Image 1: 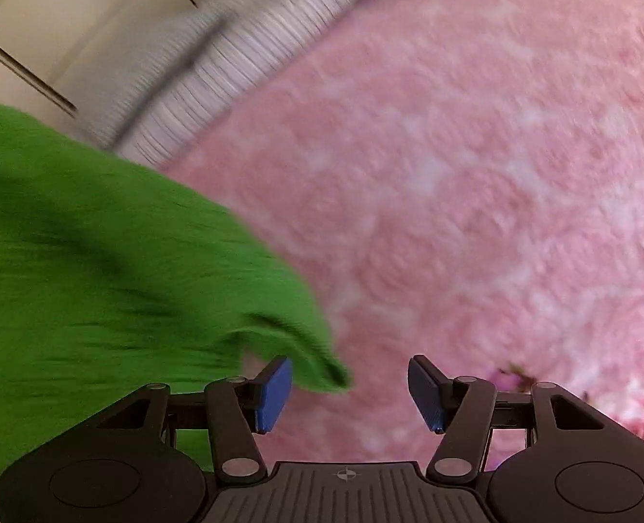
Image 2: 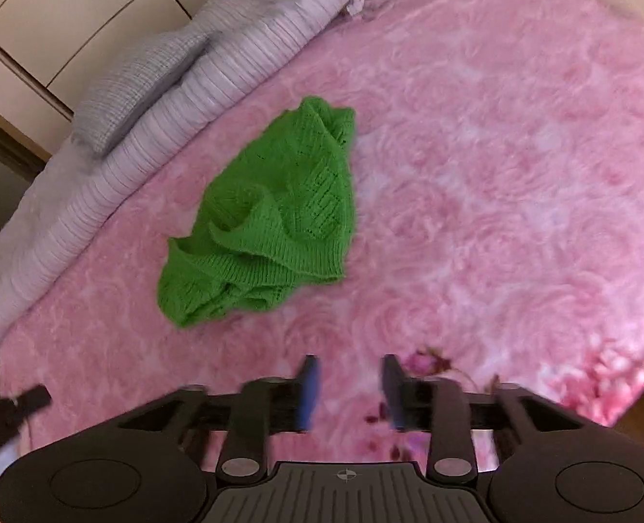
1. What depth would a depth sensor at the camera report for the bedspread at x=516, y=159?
404 millimetres.
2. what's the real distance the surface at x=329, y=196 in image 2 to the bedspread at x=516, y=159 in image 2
I get 252 millimetres.
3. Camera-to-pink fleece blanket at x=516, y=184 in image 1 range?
About 341 millimetres from the camera.
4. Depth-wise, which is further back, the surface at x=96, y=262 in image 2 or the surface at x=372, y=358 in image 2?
Looks like the surface at x=96, y=262 in image 2.
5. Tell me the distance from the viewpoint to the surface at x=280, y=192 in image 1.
Approximately 483 millimetres.
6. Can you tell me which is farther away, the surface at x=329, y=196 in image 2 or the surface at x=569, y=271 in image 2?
It would be the surface at x=329, y=196 in image 2.
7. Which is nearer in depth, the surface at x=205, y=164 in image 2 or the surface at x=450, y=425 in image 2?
The surface at x=450, y=425 in image 2 is the nearer one.
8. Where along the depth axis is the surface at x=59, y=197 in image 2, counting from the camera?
Looks like 729 millimetres.
